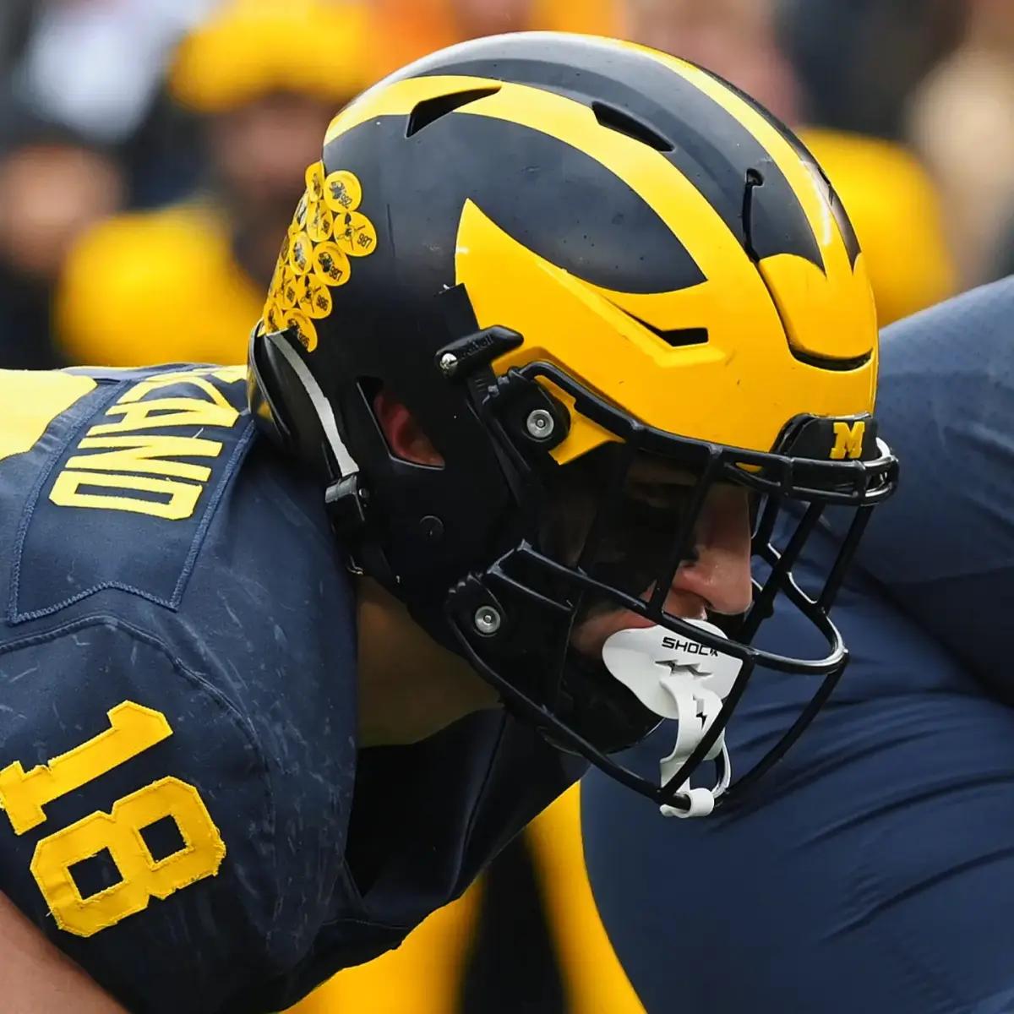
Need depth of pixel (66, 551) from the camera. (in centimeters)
104.7 cm.
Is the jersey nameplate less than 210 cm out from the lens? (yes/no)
Yes.
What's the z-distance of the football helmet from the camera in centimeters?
109.6 cm.
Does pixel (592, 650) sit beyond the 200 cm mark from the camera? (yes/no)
No.
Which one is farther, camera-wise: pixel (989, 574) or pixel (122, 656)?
Pixel (989, 574).
